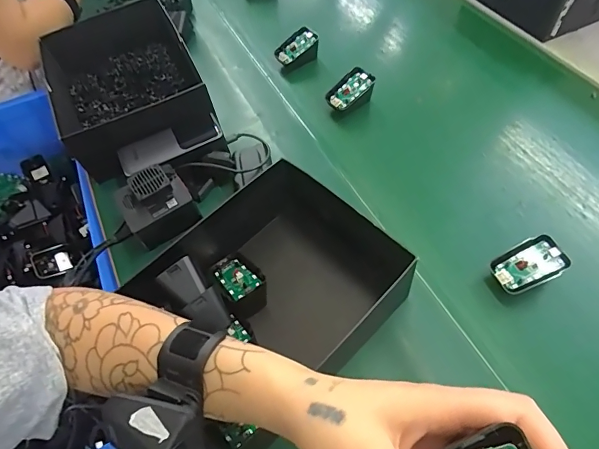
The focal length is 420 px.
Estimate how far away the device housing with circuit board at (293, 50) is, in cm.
66.9
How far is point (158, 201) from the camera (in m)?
0.467
